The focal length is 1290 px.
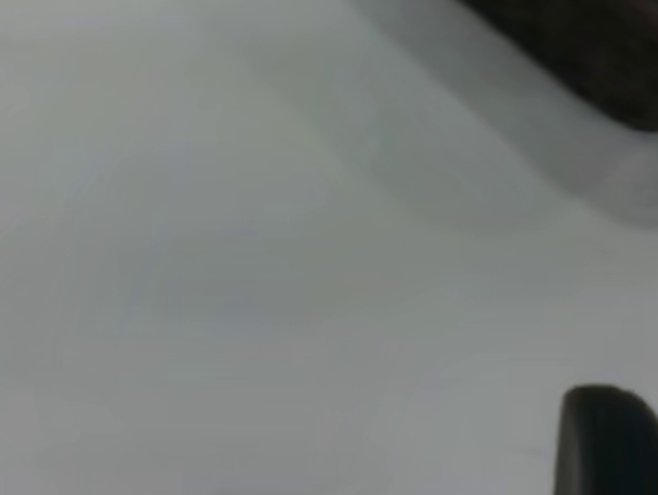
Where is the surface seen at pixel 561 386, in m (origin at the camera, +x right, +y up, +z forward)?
(0.080, -0.048, 0.452)

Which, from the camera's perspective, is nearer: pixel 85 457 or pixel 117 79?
pixel 85 457

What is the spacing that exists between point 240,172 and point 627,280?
0.146 m

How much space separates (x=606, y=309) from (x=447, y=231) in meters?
0.062

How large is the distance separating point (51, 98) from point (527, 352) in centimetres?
19.7

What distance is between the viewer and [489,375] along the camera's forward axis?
1.481 feet

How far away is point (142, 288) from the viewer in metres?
0.453

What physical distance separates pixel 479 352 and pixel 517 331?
1.6 centimetres

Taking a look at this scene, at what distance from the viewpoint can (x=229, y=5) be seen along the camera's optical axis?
0.501m

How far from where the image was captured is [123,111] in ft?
1.573

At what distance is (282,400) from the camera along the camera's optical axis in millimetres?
442

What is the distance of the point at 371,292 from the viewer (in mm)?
460

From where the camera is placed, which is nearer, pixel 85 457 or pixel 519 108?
pixel 85 457

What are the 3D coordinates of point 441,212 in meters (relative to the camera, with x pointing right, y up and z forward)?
(0.041, 0.013, 0.474)

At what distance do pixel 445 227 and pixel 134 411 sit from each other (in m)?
0.129

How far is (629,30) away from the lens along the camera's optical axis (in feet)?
1.388

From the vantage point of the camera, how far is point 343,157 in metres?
0.480

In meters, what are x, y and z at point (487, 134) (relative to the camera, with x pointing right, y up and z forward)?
(0.060, 0.043, 0.488)

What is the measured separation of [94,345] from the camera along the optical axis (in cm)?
44.4

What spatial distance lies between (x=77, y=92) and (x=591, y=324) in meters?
0.206
